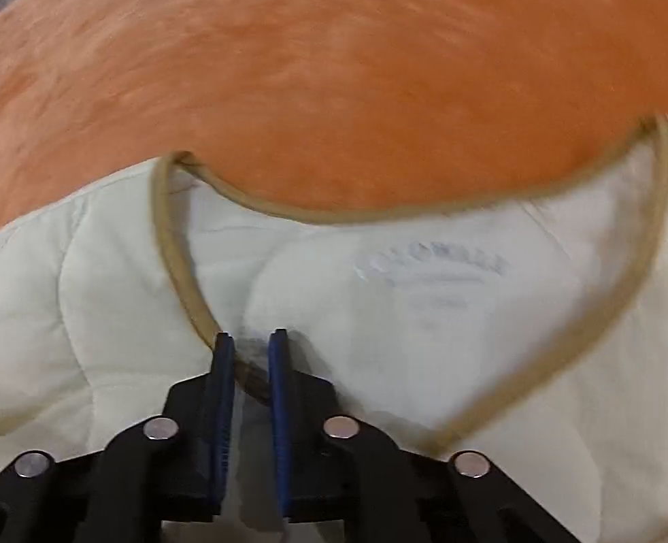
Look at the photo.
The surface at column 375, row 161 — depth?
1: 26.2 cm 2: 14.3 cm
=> 2
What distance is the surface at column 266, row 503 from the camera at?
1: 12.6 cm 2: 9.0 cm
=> 2
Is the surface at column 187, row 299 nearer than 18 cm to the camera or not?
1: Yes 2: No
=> 1
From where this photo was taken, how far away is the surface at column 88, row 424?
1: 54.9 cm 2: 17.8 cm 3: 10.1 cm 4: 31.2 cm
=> 3
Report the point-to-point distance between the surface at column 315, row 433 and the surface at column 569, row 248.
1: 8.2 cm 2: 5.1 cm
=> 1
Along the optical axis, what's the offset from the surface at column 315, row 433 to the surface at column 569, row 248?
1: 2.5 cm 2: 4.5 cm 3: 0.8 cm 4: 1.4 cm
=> 1
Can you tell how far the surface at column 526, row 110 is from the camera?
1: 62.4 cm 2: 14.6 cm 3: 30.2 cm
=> 2
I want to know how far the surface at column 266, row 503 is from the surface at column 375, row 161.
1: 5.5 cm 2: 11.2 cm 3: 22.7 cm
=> 2
